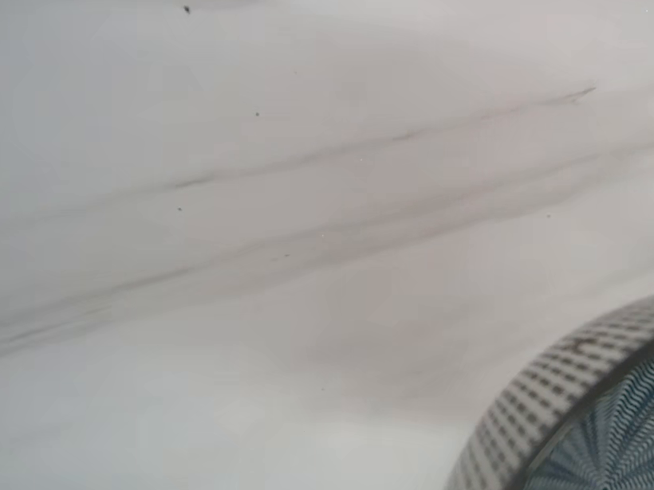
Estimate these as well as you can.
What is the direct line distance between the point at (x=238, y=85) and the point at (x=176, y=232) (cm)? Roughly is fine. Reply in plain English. Around 6 centimeters.
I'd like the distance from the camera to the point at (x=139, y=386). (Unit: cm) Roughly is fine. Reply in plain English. Roughly 20 centimeters from the viewpoint.
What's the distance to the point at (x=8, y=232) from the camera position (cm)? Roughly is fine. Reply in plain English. The point at (x=8, y=232) sits about 21 centimeters away.
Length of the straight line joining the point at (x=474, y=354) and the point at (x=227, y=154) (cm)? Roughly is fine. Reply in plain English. Around 12 centimeters.
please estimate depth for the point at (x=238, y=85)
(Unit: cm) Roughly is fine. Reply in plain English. About 23 centimeters from the camera.
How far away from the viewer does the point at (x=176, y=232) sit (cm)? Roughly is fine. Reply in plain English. 22 centimeters or so.
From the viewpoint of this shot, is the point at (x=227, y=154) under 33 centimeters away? yes
